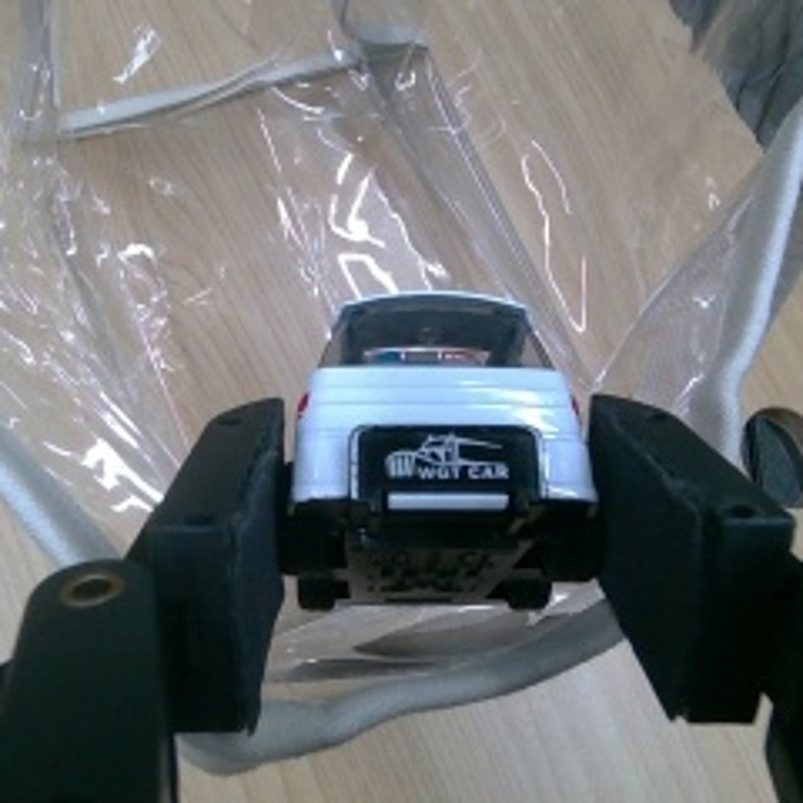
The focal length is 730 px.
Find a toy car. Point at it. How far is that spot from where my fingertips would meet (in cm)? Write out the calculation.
Where the fingertips would meet: pixel (434, 457), depth ≈ 11.2 cm
Toy car: pixel (439, 483), depth ≈ 8.9 cm
Ahead = object depth - fingertip depth = 8.9 - 11.2 = -2.3 cm
Right of the fingertips ≈ -0.1 cm
Down from the fingertips ≈ 0.2 cm
Straight-line distance = sqrt(ahead^2 + right^2 + down^2) = sqrt((-2.3)^2 + (-0.1)^2 + 0.2^2) = 2.3 cm
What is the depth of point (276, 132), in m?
0.334
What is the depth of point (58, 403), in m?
0.283
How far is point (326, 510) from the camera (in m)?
0.090
